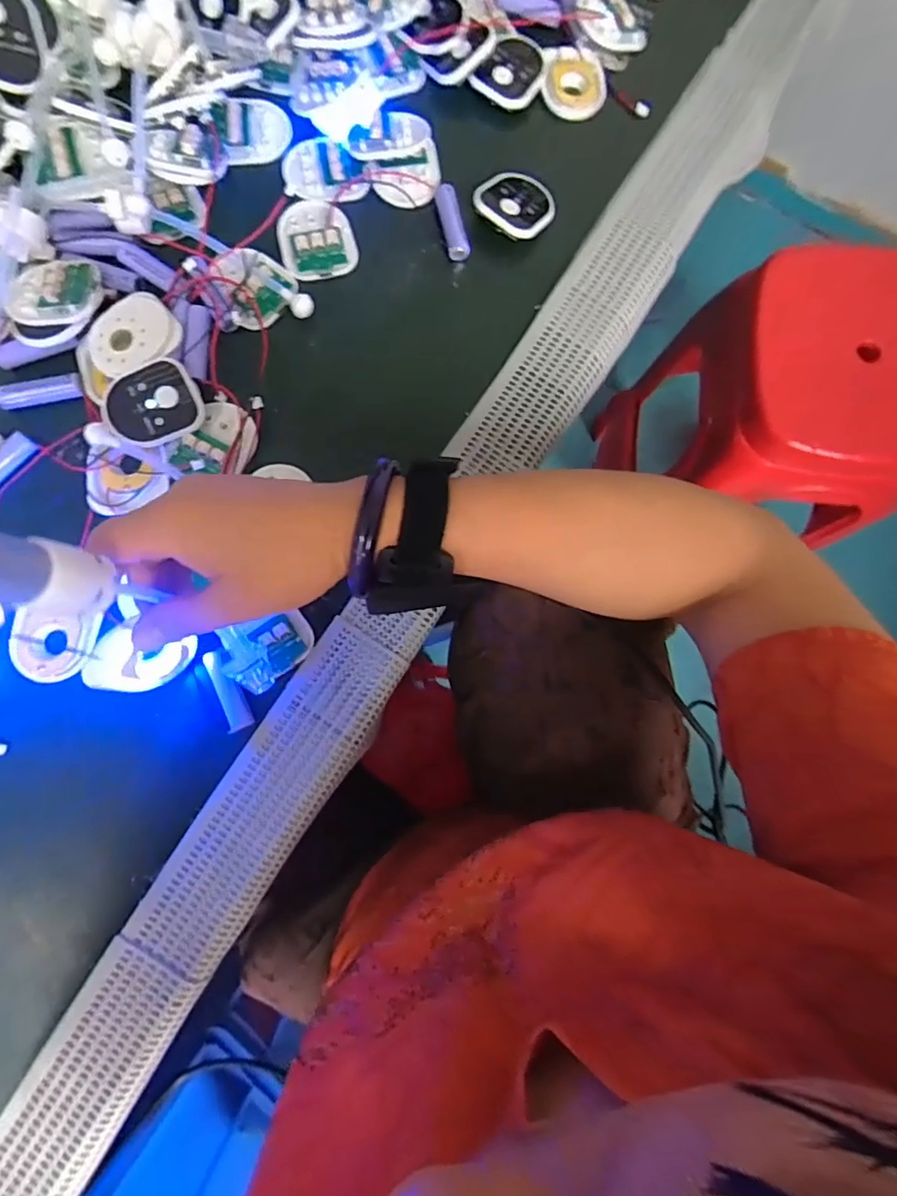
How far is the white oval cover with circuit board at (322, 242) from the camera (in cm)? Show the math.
Opposite edges: (277, 242), (356, 243)
Actual size ≈ 5.5 cm
Size in pixels = sqrt((356 - 277)^2 + (243 - 242)^2) = 79 px
Focal length ≈ 550 px
Distance = focal length * actual size / size in pixels = 550 * 5.5 / 79 = 38.3 cm
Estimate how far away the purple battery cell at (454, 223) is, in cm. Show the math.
Opposite edges: (442, 183), (462, 263)
Actual size ≈ 5.9 cm
Size in pixels = sqrt((462 - 442)^2 + (263 - 183)^2) = 82 px
Distance = focal length * actual size / size in pixels = 550 * 5.9 / 82 = 39.6 cm
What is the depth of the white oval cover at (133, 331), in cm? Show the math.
Opposite edges: (88, 354), (175, 316)
Actual size ≈ 6.1 cm
Size in pixels = sqrt((175 - 88)^2 + (354 - 316)^2) = 95 px
Distance = focal length * actual size / size in pixels = 550 * 6.1 / 95 = 35.3 cm
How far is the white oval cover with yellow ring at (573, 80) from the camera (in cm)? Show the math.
Opposite edges: (572, 47), (573, 123)
Actual size ≈ 5.7 cm
Size in pixels = sqrt((573 - 572)^2 + (123 - 47)^2) = 76 px
Distance = focal length * actual size / size in pixels = 550 * 5.7 / 76 = 41.2 cm
